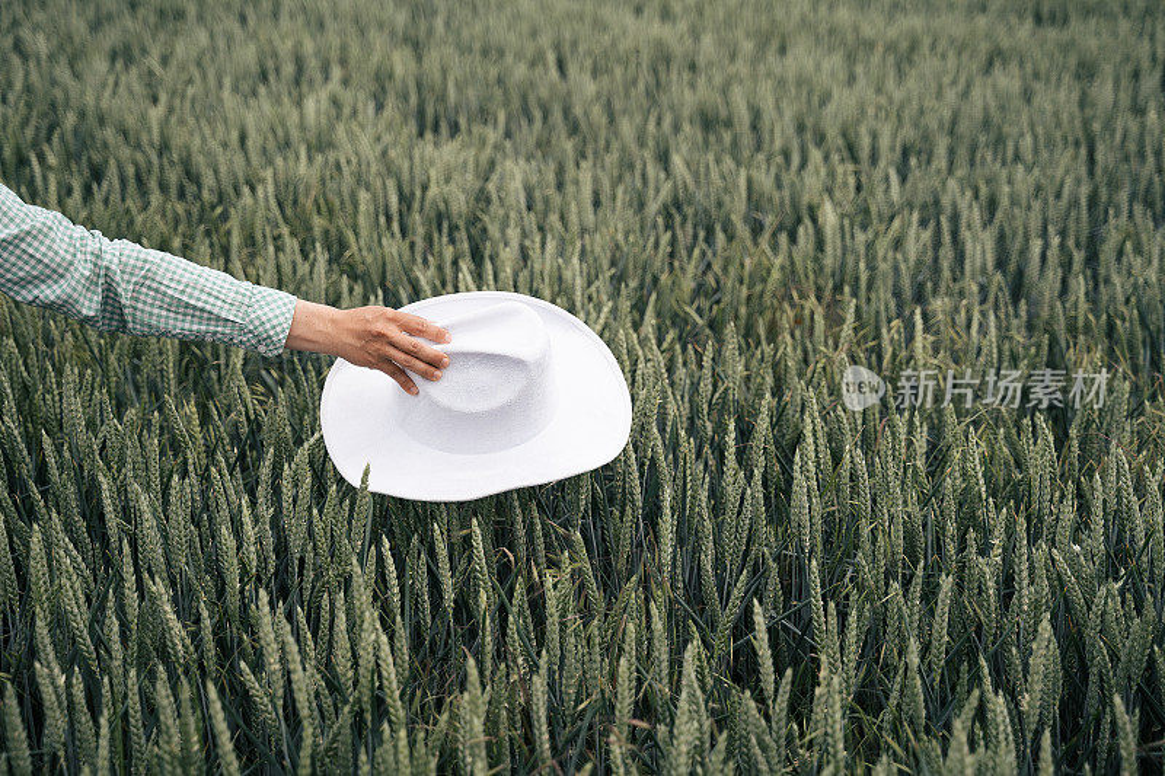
Q: How far back from the lens is the sleeve cuff?
1. 2.78 m
2. 1.53 m
A: 2. 1.53 m
Q: How far does the white cowboy hat lie from the point of view of this shot?
1. 1.57 m
2. 2.81 m
A: 1. 1.57 m
Q: Which is at a greater distance from the camera, point <919, 385> or point <396, 436>?
1. point <396, 436>
2. point <919, 385>
A: 2. point <919, 385>
Q: How far into the scene is point <19, 223>, counting from the camera?
1. 1.45 m
2. 0.85 m
3. 2.46 m
A: 1. 1.45 m
Q: How far from the camera would you say point <871, 625> is?
1. 2.25 m
2. 1.45 m
A: 2. 1.45 m
